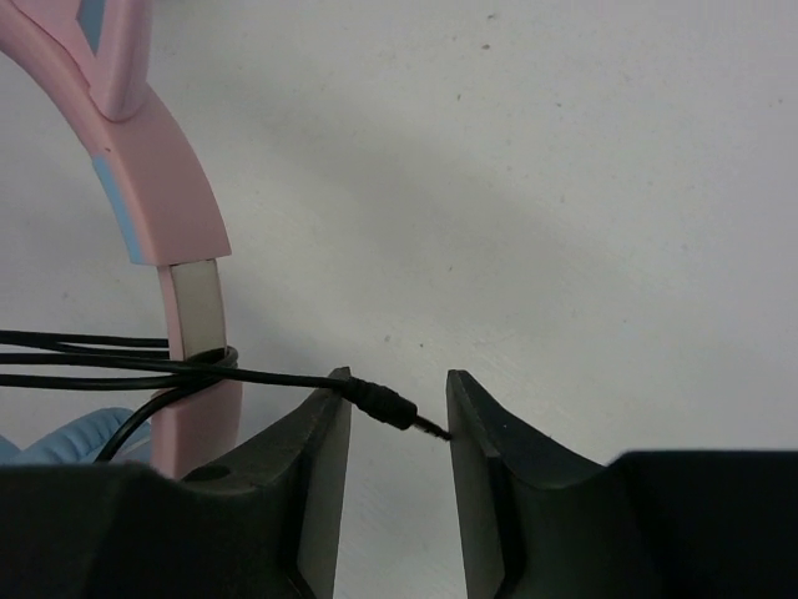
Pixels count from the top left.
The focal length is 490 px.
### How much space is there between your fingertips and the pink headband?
About 10.9 cm straight-line.

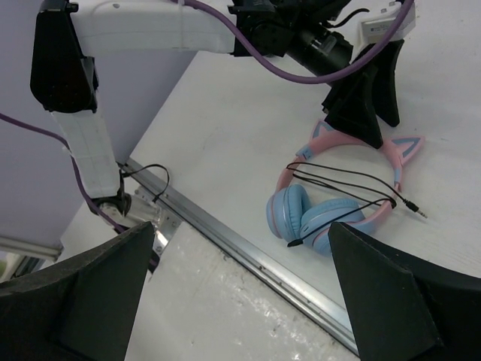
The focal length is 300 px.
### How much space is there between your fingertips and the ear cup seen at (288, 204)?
About 27.2 cm straight-line.

